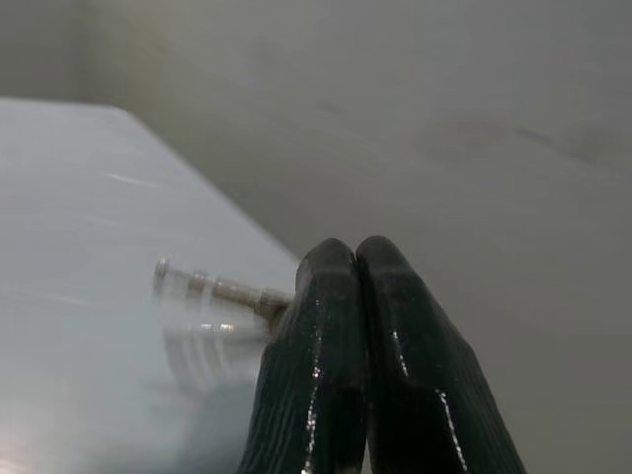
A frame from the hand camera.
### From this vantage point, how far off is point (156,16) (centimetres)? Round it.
88cm

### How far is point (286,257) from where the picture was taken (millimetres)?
372mm

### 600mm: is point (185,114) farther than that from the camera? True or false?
True

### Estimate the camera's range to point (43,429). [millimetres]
177mm

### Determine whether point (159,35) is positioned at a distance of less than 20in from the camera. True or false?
False

